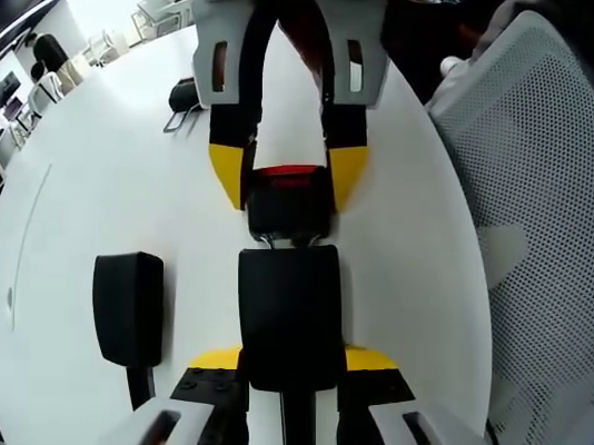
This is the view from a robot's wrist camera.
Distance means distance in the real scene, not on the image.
how far is it point <204, 137> to point <432, 353> Answer: 23.9 cm
8 cm — is point <432, 353> closer than that to the camera? Write 1 for yes and 0 for no. Answer: 0
From where this photo was taken, how far away is point <409, 216>? Answer: 14.7 cm
